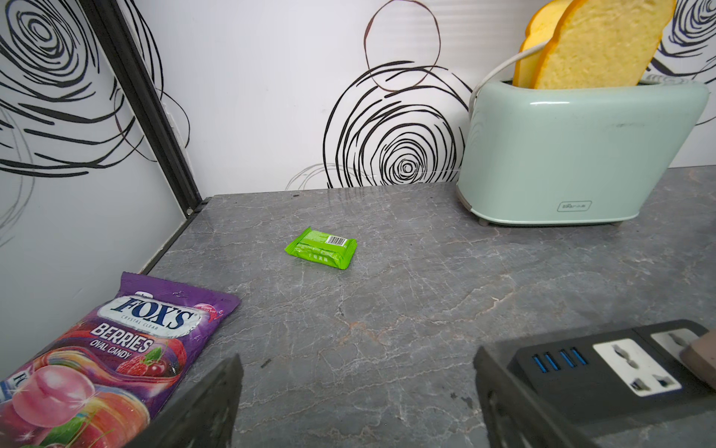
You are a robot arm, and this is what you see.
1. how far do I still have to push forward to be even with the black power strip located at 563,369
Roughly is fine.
About 5 centimetres, forward only.
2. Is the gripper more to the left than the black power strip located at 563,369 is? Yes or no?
yes
